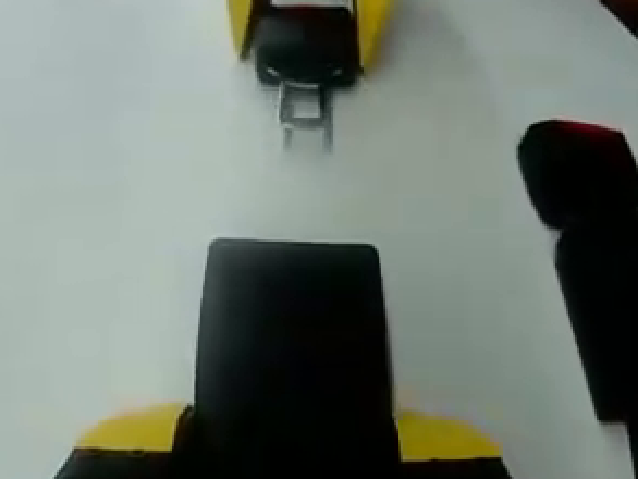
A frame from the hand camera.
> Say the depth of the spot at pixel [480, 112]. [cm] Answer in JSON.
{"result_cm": 23}
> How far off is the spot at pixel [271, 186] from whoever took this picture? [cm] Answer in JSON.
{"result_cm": 19}
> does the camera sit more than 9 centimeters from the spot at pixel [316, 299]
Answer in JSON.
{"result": true}
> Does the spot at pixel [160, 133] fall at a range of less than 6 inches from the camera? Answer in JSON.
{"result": false}
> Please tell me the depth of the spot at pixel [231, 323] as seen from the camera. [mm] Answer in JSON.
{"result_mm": 114}
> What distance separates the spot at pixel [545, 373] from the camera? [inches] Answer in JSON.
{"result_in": 6}
